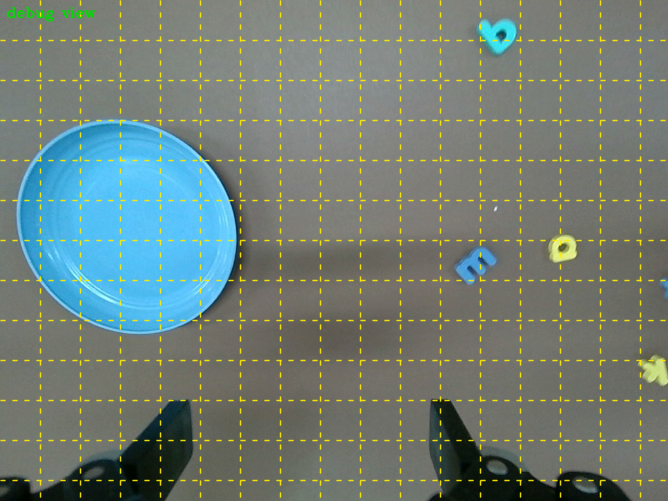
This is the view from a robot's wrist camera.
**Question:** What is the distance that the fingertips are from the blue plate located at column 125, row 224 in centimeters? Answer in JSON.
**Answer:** {"estimate_cm": 30.5}

